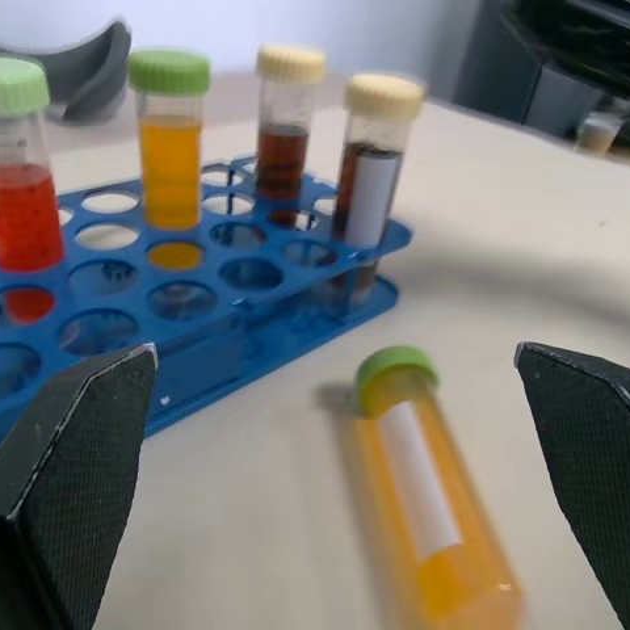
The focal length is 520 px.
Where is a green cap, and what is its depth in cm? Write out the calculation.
Location: (166, 71)
Opposite edges: (129, 71), (209, 71)
Size in the image = 209 − 129 = 80 px
Actual size ≈ 3.6 cm
Distance = focal length × actual size / size in the image = 520 × 3.6 / 80 = 23.4 cm
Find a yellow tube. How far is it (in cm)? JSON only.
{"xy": [437, 495], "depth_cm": 17.6}
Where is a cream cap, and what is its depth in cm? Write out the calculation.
Location: (288, 64)
Opposite edges: (257, 61), (324, 66)
Size in the image = √((324 − 257)² + (66 − 61)²) = 67 px
Actual size ≈ 3.6 cm
Distance = focal length × actual size / size in the image = 520 × 3.6 / 67 = 27.9 cm
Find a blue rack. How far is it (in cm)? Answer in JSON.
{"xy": [225, 320], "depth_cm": 21.8}
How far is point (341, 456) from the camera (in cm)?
21.9
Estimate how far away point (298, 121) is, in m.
0.29
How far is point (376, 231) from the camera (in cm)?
28.0
